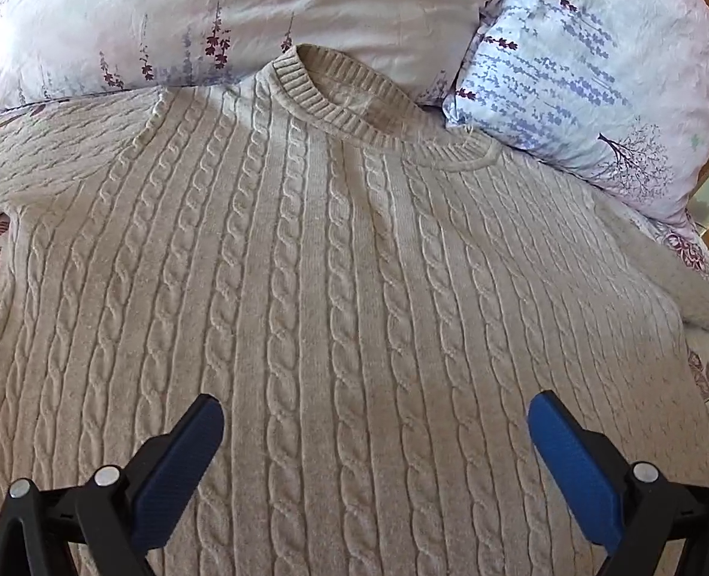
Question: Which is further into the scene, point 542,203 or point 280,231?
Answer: point 542,203

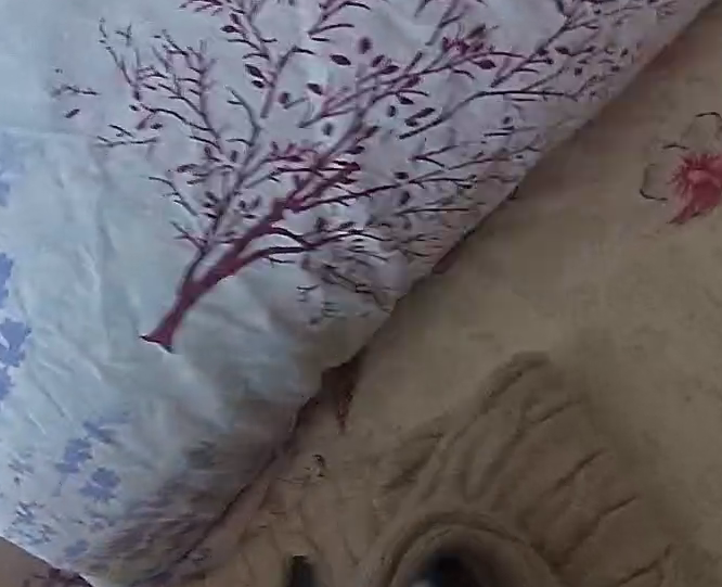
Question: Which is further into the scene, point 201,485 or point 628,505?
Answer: point 201,485

